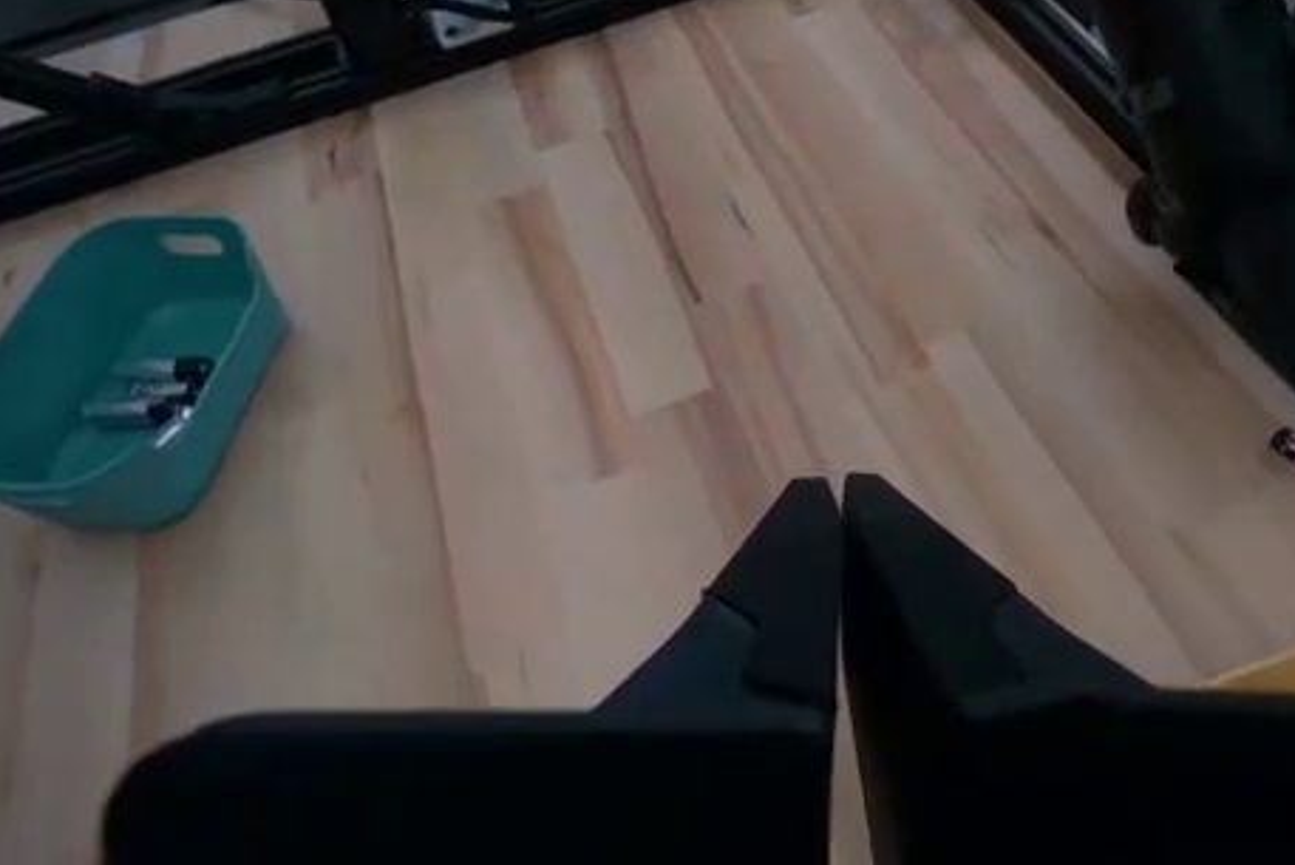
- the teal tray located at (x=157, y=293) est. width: 12.0 cm.
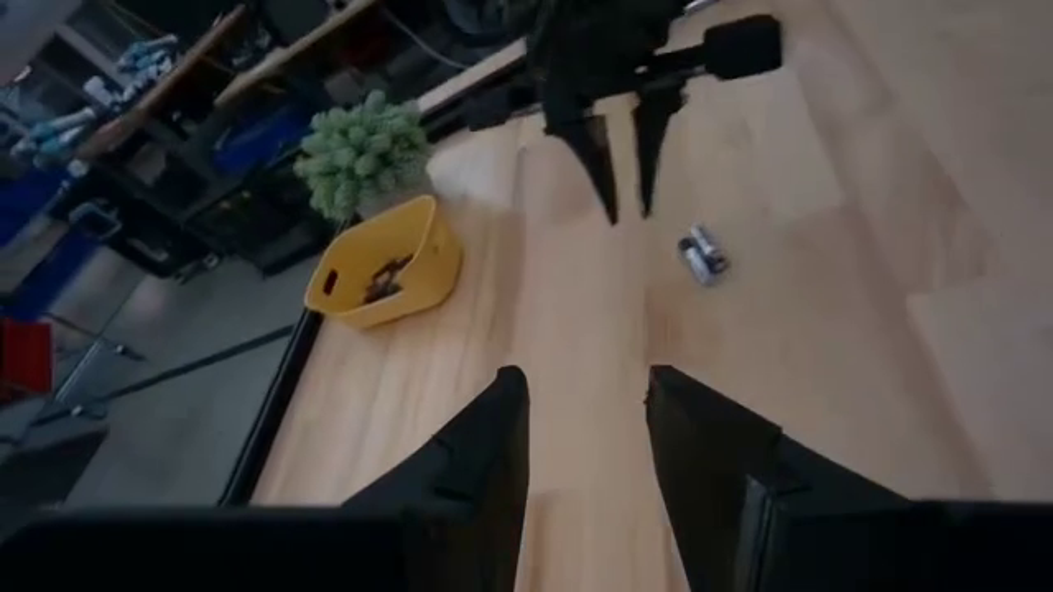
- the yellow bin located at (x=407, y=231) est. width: 16.3 cm.
